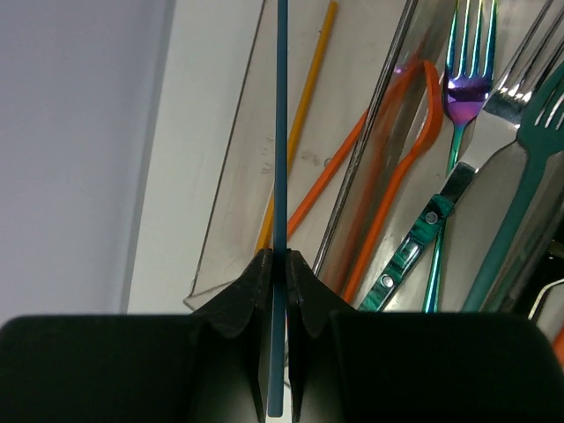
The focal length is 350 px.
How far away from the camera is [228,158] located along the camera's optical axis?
0.929 ft

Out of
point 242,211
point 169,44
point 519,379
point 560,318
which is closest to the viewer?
point 519,379

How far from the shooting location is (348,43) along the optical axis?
218 millimetres

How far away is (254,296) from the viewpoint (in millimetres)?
94

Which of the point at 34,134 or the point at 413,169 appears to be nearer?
the point at 413,169

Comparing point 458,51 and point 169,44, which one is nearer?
point 458,51

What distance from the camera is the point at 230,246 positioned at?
291mm

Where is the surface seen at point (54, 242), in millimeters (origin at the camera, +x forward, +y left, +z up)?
(340, 222, -32)

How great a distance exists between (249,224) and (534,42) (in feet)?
0.674

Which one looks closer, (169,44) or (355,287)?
(355,287)

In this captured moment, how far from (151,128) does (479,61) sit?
0.292 metres

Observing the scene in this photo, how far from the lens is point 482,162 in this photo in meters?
0.179

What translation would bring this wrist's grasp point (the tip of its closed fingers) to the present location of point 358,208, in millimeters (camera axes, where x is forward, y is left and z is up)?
(68, -49, 22)

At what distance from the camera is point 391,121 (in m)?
0.202

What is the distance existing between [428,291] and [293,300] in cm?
13.9

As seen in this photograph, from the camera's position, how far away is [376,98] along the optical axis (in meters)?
0.153

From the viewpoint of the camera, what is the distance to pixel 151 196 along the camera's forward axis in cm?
34.8

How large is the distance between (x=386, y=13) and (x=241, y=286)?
18.8 cm

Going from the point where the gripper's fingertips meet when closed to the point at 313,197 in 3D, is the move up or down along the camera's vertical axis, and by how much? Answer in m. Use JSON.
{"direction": "up", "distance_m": 0.029}

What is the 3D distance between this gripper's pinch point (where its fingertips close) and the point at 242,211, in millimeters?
135

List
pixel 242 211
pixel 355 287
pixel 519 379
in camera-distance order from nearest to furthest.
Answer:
pixel 519 379
pixel 355 287
pixel 242 211

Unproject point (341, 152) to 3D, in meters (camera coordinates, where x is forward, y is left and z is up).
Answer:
(0.225, -0.041, 0.037)

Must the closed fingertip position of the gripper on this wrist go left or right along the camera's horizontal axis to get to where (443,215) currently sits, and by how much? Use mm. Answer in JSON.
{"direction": "right", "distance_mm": 88}

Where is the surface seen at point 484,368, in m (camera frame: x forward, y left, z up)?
(0.030, -0.018, -0.014)

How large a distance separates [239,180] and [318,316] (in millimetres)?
210

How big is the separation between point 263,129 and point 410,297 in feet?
0.504

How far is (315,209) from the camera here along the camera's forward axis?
0.243 metres
